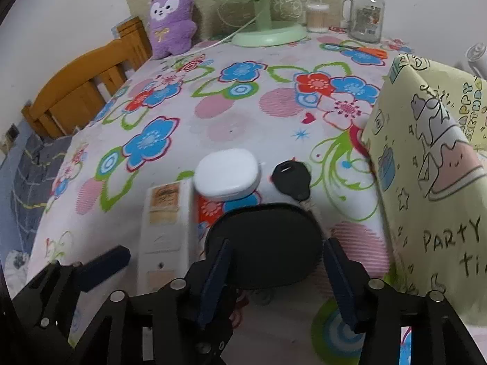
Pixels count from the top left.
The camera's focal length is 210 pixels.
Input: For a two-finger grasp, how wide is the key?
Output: From the image, the width of the key is estimated at 3.4 cm.
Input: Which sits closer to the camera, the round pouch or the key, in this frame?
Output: Weighing the round pouch against the key for camera distance, the nearer is the round pouch.
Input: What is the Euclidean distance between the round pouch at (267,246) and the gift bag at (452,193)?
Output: The round pouch and the gift bag sit about 9.9 cm from each other.
